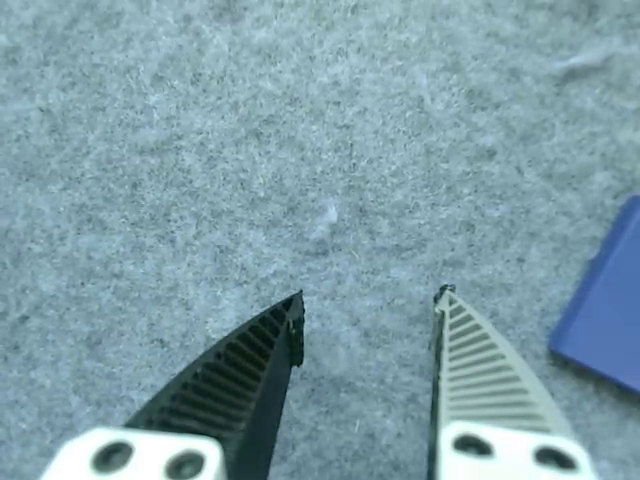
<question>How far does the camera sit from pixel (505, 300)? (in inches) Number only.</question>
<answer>5.1</answer>
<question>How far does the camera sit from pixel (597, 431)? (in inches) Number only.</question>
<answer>5.0</answer>
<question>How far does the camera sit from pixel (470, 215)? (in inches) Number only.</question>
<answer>5.1</answer>
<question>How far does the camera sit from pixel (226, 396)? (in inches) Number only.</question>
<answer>3.6</answer>
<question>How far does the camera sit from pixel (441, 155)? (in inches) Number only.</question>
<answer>5.2</answer>
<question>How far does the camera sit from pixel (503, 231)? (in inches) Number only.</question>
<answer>5.1</answer>
